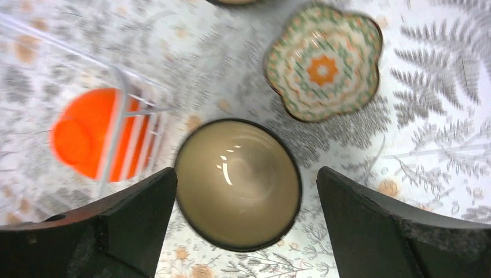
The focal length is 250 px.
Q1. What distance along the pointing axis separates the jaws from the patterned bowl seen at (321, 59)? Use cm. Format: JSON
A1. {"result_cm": 13.5}

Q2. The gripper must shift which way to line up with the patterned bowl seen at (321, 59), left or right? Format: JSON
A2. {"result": "right"}

